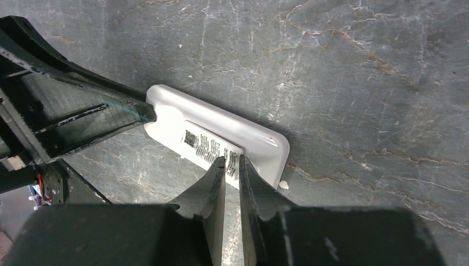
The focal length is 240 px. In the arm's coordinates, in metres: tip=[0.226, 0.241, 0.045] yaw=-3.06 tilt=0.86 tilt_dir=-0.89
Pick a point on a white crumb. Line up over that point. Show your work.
White crumb: pixel (282, 184)
Spot straight below the gripper: (256, 148)
Offset right in the picture ~ 0.021 m
Offset up in the picture ~ -0.024 m
Picture right, in the arm's axes = (cos(yaw), sin(yaw)) = (cos(-3.06), sin(-3.06)) = (-0.997, -0.082)
Picture up, in the arm's axes = (-sin(yaw), cos(yaw)) = (0.082, -0.997)
Move = offset right * picture right + offset up * picture up = 0.021 * (-0.997, -0.082) + (-0.024) * (0.082, -0.997) = (-0.023, 0.022) m
New position = tip + move = (0.226, 0.241) + (-0.023, 0.022) = (0.203, 0.263) m
Distance to move = sqrt((-0.023)**2 + 0.022**2) = 0.032 m
Lined up to begin with (within 0.02 m)? 0.032 >= 0.02, so no
